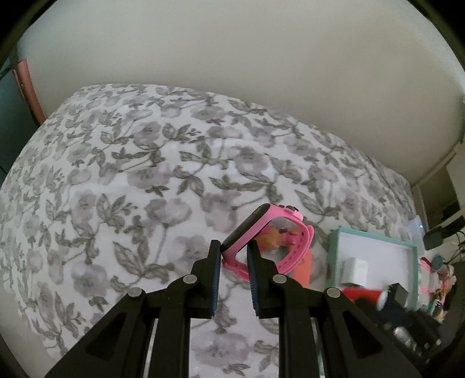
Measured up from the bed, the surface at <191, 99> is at 0 mm.
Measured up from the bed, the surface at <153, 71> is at 32 mm.
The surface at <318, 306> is 166 mm above the bed.
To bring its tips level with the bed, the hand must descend 104 mm.
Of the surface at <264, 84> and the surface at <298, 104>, the surface at <298, 104> is lower.
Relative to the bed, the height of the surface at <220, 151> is 0 mm.
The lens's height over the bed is 235 mm.
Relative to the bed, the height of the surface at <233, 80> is 34 mm.
